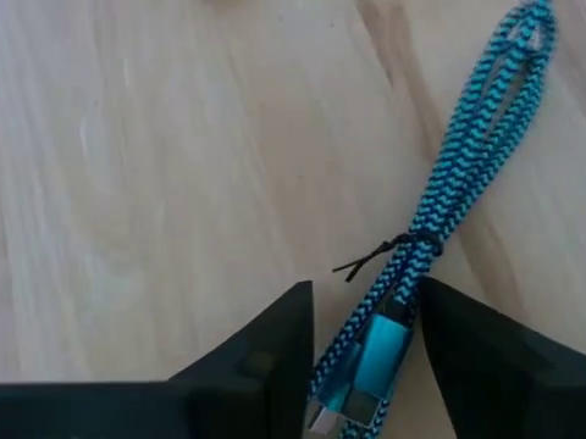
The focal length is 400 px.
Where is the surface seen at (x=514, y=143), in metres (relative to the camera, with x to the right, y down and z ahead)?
(0.056, -0.019, 0.094)

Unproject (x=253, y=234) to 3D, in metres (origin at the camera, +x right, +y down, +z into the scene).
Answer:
(-0.011, 0.004, 0.116)

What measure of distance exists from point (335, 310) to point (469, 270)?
3.7 cm

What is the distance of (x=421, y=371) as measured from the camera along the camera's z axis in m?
0.096

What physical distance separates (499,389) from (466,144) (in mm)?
56

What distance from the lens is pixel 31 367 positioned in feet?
0.402

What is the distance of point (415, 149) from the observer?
4.33 inches

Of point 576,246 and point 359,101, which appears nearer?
point 576,246

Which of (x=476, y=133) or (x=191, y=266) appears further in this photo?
(x=191, y=266)

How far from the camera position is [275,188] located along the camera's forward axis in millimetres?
117

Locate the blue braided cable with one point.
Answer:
[451, 189]

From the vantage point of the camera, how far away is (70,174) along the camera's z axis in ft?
0.438

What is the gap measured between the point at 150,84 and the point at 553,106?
122 millimetres

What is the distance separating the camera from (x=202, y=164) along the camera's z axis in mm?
124

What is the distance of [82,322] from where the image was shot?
0.122 m

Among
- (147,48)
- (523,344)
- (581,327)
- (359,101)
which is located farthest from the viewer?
(147,48)

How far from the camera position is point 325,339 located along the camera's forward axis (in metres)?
0.105

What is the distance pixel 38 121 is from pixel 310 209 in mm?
100
